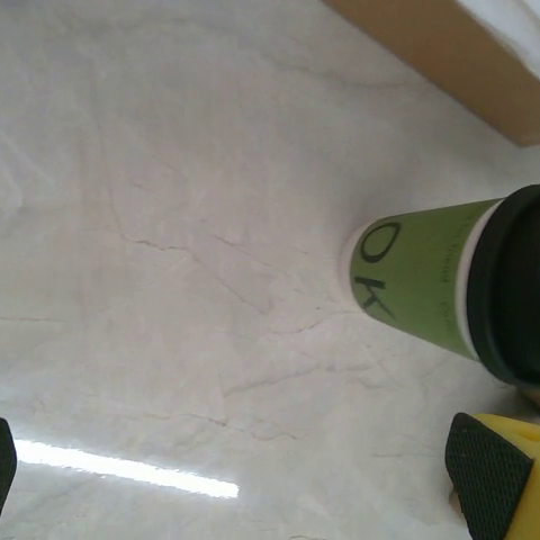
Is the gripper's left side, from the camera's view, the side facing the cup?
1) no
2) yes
1

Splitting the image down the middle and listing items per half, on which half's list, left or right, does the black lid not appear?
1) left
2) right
1

